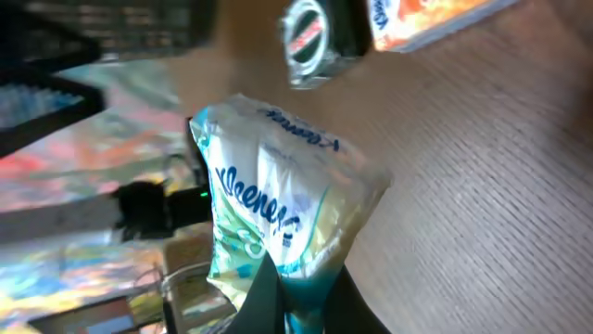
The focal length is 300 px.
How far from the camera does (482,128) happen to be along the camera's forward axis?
152 millimetres

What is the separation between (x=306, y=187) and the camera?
73 mm

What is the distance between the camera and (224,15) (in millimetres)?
417

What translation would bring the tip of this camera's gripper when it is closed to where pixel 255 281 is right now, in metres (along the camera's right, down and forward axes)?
(-0.009, -0.006, -0.020)

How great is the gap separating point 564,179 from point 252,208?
134 mm

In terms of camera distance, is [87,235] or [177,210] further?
[177,210]

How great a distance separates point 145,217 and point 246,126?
0.43 metres

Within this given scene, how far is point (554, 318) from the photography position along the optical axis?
137mm

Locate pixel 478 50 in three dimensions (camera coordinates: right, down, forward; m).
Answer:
(0.092, -0.057, 0.148)

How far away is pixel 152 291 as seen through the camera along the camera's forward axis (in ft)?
4.99

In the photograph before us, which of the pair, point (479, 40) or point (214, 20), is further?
point (214, 20)

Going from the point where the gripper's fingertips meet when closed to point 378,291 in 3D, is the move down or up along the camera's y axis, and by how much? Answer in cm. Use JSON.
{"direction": "down", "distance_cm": 6.4}

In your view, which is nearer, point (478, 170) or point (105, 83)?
point (478, 170)

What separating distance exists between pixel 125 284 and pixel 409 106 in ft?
6.16

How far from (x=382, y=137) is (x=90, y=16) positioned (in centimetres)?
37.7

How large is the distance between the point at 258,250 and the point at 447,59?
0.463ft

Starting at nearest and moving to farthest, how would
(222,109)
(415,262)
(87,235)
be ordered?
(222,109), (415,262), (87,235)

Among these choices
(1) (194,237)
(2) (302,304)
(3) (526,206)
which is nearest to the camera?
(2) (302,304)

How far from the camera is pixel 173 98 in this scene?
100.1 cm

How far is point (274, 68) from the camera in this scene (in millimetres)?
321

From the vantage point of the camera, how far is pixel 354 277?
0.851 feet

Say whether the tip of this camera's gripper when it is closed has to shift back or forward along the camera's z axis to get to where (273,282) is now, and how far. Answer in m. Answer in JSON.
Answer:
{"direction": "back", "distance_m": 0.022}

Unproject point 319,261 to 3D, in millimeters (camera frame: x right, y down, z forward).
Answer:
(6, 22, 69)

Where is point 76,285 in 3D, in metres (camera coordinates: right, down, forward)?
(-1.063, 0.584, 1.456)

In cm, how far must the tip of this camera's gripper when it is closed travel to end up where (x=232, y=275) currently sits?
2.8

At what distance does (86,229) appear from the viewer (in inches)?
15.82

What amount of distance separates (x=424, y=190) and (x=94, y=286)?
183.5cm
